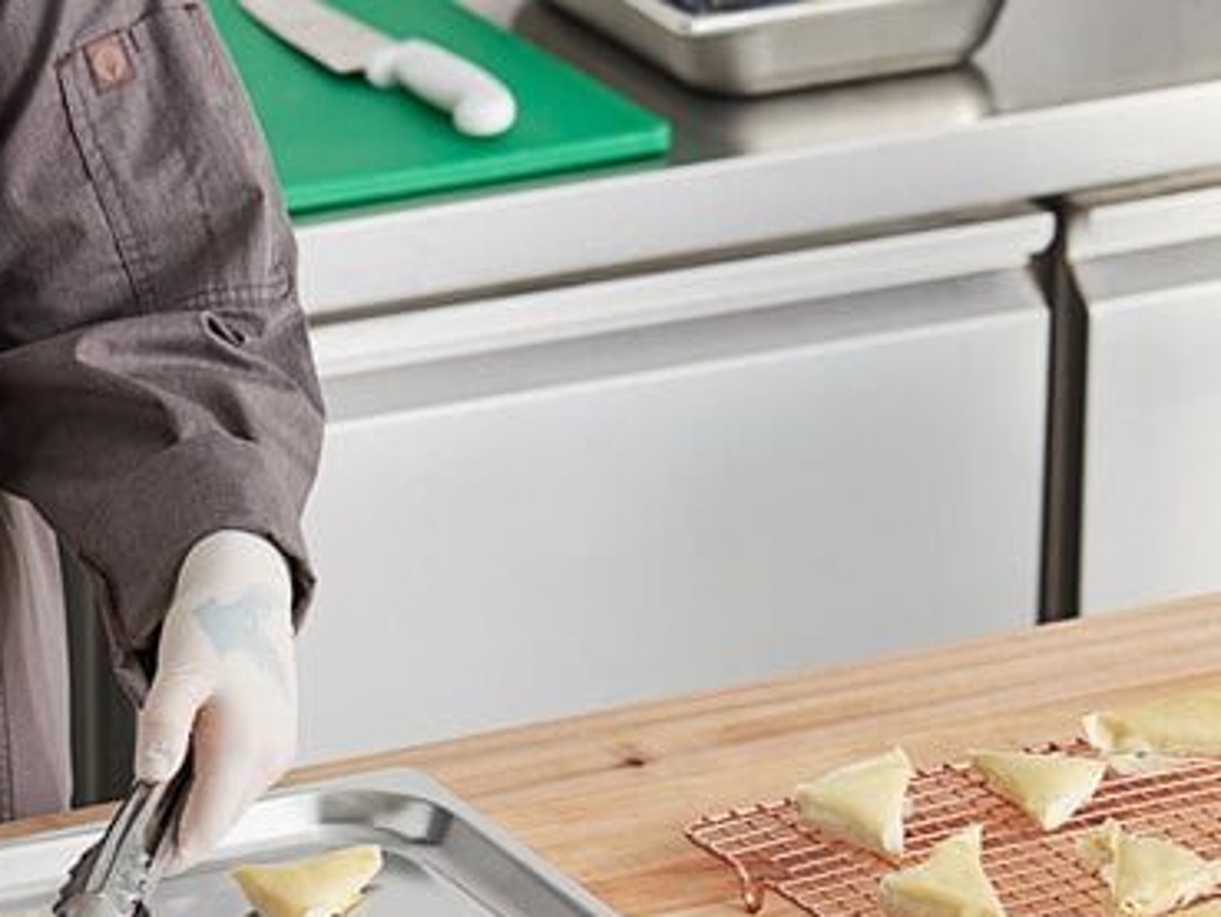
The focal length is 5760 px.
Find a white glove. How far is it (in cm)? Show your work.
Location: (223, 683)
Edge pixels: (196, 859), (243, 531)
Span in the image = √((243 - 196)² + (859 - 531)²) = 331 px
Real span ≈ 15.8 cm
Distance = focal length · real span / span in the image = 5760 · 15.8 / 331 = 274.9 cm
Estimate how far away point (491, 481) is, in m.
3.960
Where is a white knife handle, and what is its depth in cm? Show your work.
Location: (445, 87)
Edge pixels: (375, 54), (514, 120)
Span in the image = √((514 - 375)² + (120 - 54)²) = 154 px
Real span ≈ 10.5 cm
Distance = focal length · real span / span in the image = 5760 · 10.5 / 154 = 392.7 cm
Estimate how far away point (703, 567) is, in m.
4.072
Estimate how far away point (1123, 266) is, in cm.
408.0
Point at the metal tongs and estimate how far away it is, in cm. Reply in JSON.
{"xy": [124, 862], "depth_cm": 273.3}
